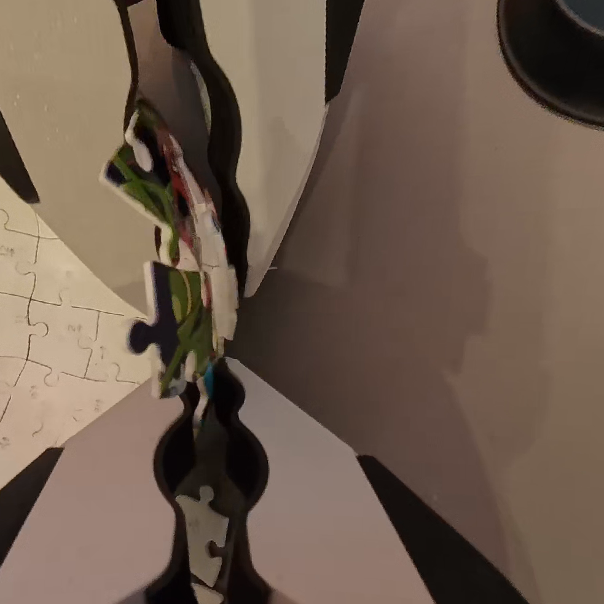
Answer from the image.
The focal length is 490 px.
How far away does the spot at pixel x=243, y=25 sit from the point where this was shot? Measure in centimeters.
11 cm

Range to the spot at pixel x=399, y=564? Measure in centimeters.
7 cm

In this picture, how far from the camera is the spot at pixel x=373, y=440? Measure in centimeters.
14 cm

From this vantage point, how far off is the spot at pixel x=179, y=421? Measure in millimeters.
97 mm

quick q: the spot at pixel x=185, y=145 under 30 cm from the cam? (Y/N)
Y

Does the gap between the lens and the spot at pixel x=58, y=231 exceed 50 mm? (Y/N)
Y

